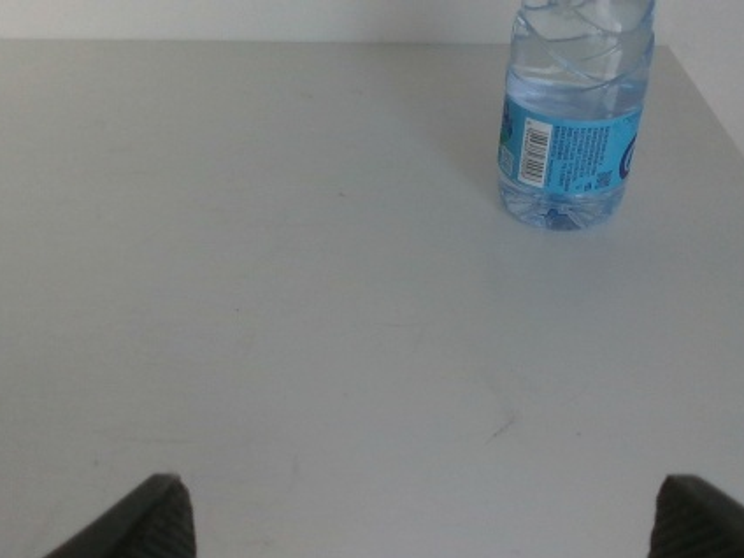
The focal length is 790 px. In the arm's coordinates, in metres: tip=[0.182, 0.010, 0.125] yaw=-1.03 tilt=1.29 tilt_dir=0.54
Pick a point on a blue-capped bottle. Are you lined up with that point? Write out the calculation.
Blue-capped bottle: at (581, 53)
Where the gripper would land if lowered vertically: below the picture
Gap right in the picture ~ 0.077 m
Gap up in the picture ~ 0.265 m
Picture right, in the arm's axes = (cos(yaw), sin(yaw)) = (cos(-1.03), sin(-1.03)) = (0.515, -0.857)
Picture up, in the arm's axes = (-sin(yaw), cos(yaw)) = (0.857, 0.515)
Move = gap right * picture right + gap up * picture up = 0.077 * (0.515, -0.857) + 0.265 * (0.857, 0.515) = (0.267, 0.070) m
New position = tip + move = (0.182, 0.010) + (0.267, 0.070) = (0.449, 0.080) m
Distance to move = sqrt(0.267**2 + 0.070**2) = 0.276 m
Lined up (within 0.02 m)? 0.276 >= 0.02, so no
